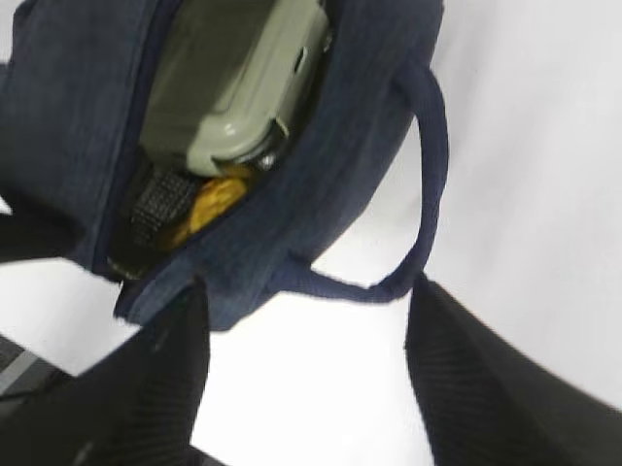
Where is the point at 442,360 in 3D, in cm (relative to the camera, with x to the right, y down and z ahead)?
(2.6, 2.9, 9.6)

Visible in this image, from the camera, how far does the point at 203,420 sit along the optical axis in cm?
37.9

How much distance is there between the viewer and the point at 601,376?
14.39 inches

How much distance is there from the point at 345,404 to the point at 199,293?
299mm

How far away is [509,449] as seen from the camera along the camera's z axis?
2.64 inches

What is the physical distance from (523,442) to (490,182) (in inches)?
13.01

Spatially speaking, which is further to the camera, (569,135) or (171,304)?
(569,135)

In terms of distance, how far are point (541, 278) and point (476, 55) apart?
178 millimetres

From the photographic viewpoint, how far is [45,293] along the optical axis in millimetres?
386

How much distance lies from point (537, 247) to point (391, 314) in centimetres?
12.3

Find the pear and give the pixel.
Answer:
(216, 199)

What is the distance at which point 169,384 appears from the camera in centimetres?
8.9

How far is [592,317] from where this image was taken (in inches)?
14.41

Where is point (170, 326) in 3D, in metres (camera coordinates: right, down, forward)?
(-0.028, 0.022, 0.094)

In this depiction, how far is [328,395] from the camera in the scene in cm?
37.5

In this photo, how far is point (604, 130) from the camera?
366mm

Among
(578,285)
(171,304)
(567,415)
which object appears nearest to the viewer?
(567,415)
